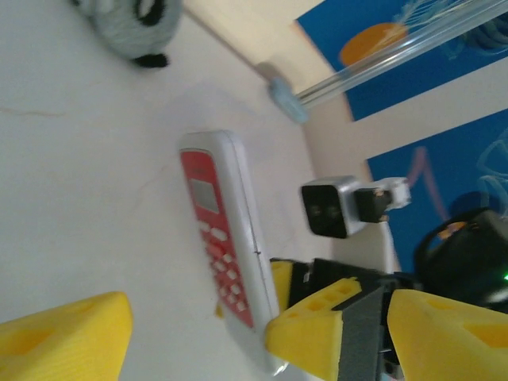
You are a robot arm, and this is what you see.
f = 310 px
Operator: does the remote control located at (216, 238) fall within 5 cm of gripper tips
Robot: no
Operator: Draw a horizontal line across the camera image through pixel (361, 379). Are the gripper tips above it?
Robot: yes
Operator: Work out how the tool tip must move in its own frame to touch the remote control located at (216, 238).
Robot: left by 2.2 cm, then down by 2.3 cm, then forward by 6.9 cm
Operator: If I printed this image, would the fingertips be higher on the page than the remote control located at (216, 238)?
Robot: no
